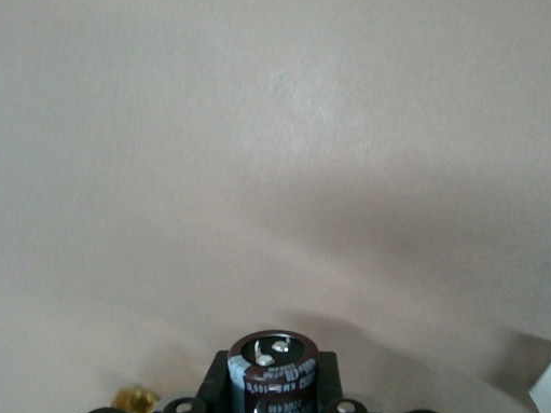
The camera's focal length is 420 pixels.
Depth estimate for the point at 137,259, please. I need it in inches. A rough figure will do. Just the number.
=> 8
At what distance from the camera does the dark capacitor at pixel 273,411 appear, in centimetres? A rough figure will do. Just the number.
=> 12
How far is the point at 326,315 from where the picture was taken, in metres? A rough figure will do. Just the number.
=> 0.18
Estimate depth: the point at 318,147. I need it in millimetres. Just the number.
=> 178
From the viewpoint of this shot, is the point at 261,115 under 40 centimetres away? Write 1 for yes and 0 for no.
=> 1
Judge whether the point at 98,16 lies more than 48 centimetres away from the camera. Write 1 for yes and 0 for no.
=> 0
